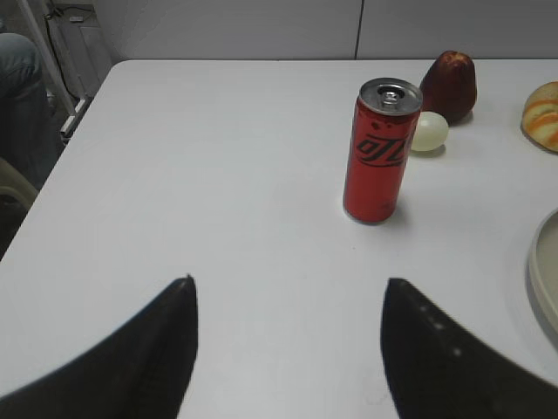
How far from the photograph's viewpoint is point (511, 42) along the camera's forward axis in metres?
0.66

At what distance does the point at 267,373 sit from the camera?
34.4 centimetres

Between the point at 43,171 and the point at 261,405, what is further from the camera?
the point at 43,171

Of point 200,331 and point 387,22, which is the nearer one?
point 200,331

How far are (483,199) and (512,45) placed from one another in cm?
33.1

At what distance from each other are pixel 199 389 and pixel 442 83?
44.1cm

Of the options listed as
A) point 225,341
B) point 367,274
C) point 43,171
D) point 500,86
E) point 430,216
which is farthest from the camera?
point 43,171

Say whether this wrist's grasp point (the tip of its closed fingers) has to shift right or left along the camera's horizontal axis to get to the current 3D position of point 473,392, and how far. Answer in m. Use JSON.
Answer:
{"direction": "right", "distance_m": 0.028}

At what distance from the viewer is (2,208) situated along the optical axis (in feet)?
3.20

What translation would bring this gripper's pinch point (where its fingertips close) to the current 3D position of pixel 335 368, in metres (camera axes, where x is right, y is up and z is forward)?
(0.041, -0.106, 0.226)

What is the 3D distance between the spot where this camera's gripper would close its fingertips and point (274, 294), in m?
0.28

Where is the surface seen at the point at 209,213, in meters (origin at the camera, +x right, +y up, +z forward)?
(-0.077, -0.017, 0.460)

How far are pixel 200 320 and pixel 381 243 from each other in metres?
0.19

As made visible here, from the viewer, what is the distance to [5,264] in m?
0.41

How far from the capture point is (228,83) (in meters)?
0.63

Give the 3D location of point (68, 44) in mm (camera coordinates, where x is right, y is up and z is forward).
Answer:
(-715, 513, 1448)

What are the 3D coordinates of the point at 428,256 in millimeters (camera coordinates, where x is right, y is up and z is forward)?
(145, -58, 423)

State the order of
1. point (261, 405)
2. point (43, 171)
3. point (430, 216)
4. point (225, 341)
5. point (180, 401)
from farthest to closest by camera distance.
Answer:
point (43, 171) > point (430, 216) > point (225, 341) > point (261, 405) > point (180, 401)

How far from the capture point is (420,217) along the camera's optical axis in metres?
0.46

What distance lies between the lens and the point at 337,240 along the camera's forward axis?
17.14 inches

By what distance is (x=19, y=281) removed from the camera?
40.2 centimetres

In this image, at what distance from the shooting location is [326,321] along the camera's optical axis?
0.38 meters

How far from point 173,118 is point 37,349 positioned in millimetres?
324

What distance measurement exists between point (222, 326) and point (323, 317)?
0.09m

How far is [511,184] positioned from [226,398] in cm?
38.3

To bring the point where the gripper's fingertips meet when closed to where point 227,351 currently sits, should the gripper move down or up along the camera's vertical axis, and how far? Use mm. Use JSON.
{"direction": "down", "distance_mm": 95}

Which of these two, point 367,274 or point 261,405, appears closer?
point 261,405
